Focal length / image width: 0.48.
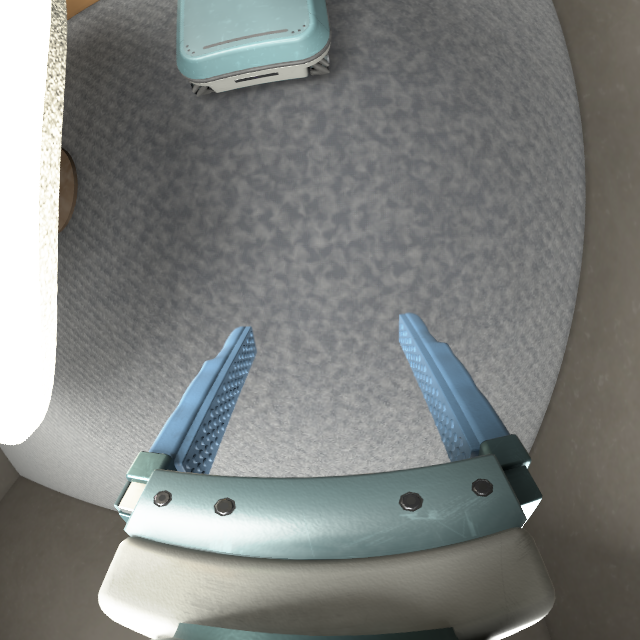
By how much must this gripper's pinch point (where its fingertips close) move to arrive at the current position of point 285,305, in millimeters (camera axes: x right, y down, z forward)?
(-134, -62, 979)

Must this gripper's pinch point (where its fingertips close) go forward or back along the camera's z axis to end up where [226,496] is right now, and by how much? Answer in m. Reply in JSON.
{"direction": "back", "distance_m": 0.114}

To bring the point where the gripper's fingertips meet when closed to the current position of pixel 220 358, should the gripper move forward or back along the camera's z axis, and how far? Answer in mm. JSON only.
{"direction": "back", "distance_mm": 36}

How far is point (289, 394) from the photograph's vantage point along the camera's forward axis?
1305mm

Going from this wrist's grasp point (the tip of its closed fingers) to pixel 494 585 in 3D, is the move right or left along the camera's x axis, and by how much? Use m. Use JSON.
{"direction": "right", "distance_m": 0.024}

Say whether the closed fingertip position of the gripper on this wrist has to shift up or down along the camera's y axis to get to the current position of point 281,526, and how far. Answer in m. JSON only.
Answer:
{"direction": "down", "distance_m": 0.031}

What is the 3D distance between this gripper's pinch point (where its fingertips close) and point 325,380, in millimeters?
1133

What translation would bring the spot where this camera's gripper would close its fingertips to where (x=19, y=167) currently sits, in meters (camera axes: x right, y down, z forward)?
(-0.510, -0.265, 0.117)

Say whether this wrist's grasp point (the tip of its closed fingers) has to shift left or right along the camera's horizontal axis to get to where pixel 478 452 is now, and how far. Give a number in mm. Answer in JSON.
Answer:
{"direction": "right", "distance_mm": 40}

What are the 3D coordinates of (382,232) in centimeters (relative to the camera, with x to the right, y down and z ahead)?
(22.1, -31.0, 103.3)

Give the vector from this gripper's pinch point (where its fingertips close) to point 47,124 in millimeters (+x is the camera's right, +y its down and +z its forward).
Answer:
(-447, -326, 110)

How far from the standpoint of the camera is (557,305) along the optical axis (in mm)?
1116

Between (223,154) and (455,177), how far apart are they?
2.733 feet

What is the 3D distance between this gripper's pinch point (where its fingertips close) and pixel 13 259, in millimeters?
604

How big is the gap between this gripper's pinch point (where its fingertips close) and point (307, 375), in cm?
112.1

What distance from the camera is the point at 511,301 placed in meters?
1.12

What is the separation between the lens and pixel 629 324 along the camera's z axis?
2.487 ft

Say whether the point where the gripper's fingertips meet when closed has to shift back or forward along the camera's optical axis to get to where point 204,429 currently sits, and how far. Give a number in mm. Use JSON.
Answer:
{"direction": "back", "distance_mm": 75}

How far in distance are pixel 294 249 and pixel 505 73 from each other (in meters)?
1.12

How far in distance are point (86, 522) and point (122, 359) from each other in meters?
2.03
